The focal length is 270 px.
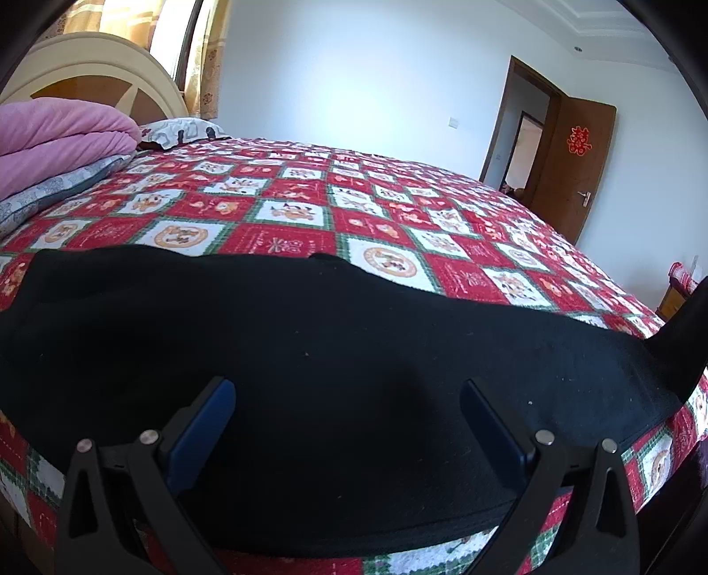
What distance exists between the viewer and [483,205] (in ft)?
2.128

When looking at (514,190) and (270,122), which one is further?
(514,190)

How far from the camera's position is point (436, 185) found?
0.805 metres

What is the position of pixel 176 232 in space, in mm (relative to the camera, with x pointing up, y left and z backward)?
(65, 159, -213)

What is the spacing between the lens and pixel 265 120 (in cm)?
183.7

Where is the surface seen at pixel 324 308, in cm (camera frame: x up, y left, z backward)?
(-0.4, 1.2, -15.0)

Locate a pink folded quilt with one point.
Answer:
(57, 137)

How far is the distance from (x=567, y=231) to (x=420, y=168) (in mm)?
1939

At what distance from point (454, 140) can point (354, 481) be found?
269.9 cm

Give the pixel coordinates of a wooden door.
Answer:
(571, 163)

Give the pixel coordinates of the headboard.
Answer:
[88, 75]

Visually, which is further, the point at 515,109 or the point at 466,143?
the point at 515,109

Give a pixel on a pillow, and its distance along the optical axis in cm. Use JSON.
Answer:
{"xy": [177, 130], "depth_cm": 70.7}

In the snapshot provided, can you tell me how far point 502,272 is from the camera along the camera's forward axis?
1.016ft

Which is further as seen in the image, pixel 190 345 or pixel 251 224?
pixel 251 224

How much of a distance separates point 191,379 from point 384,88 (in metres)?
2.494

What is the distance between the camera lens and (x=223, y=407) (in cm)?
9.1

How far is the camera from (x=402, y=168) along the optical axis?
3.163 feet

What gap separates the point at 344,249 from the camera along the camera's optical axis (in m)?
0.243

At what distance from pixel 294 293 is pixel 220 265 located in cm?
5.1

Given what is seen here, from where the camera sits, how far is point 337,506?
0.082 metres
